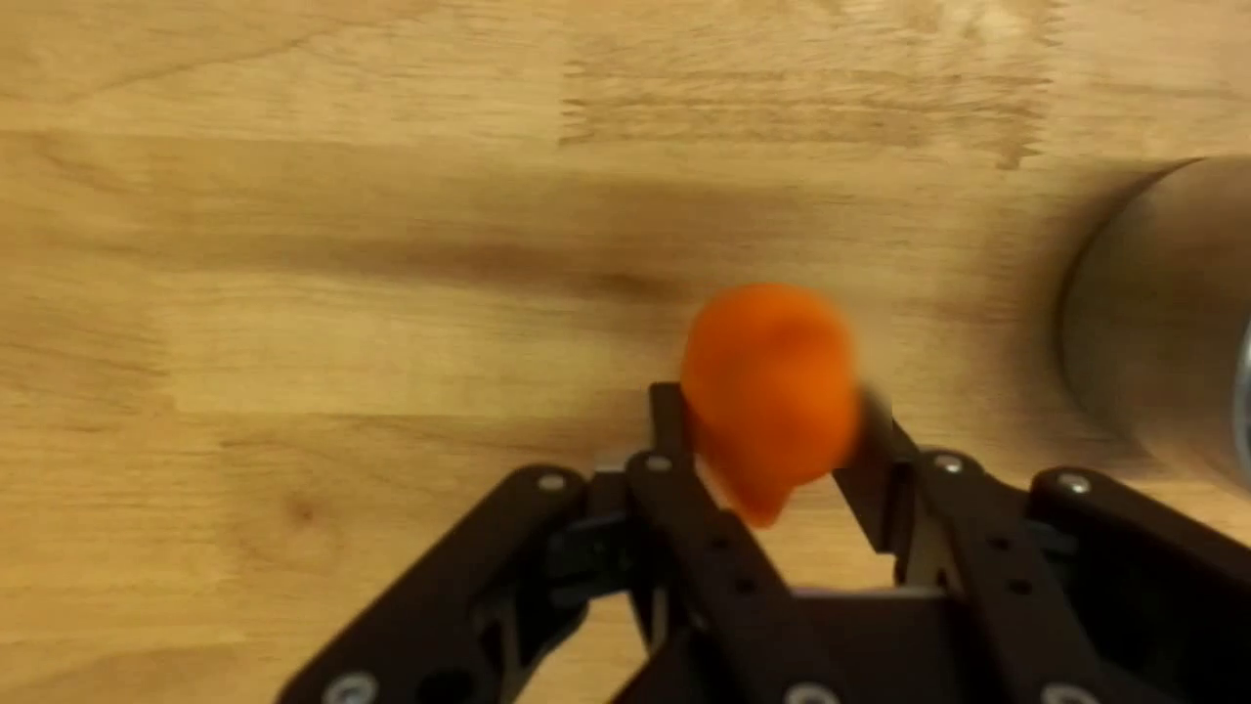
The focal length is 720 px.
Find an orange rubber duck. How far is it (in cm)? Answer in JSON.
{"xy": [770, 392], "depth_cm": 15.2}
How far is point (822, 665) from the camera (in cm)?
7.3
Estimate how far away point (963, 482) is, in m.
0.12
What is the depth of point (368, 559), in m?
0.22
